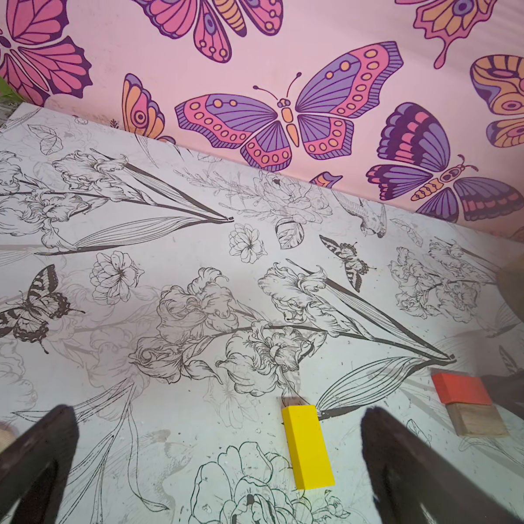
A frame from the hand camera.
To slide the plain-wood block near column 477, row 421 to the horizontal centre of the photo, which way should it move, right or left?
a) right
b) left
b) left
To carry the red block near column 459, row 390 over to the yellow rectangular block near column 308, row 450, should the arm head toward the left side of the frame?
a) yes
b) no
a) yes
If the yellow rectangular block near column 308, row 450 is pushed straight away from the red block near column 459, row 390, which way does the yellow rectangular block near column 308, row 450 slide in the image, left or right?
a) left
b) right
a) left
If an object sitting exactly at the photo's centre swapped places with the plain-wood block near column 477, row 421, which way would the plain-wood block near column 477, row 421 move, left or right?
a) right
b) left
b) left
